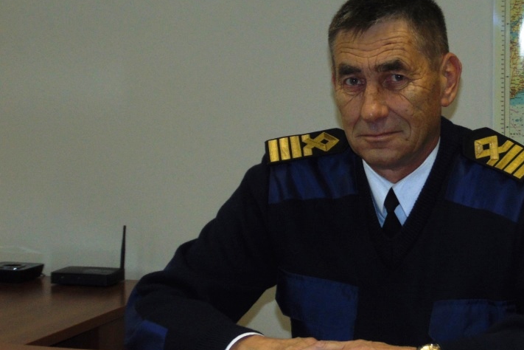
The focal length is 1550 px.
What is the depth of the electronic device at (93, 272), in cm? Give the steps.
Endpoints: (51, 282), (126, 234)
True span ≈ 17.3 cm
Span in pixels = √((126 − 51)² + (282 − 234)²) = 89 px
Depth = focal length × true span / span in pixels = 1550 × 17.3 / 89 = 301.3 cm
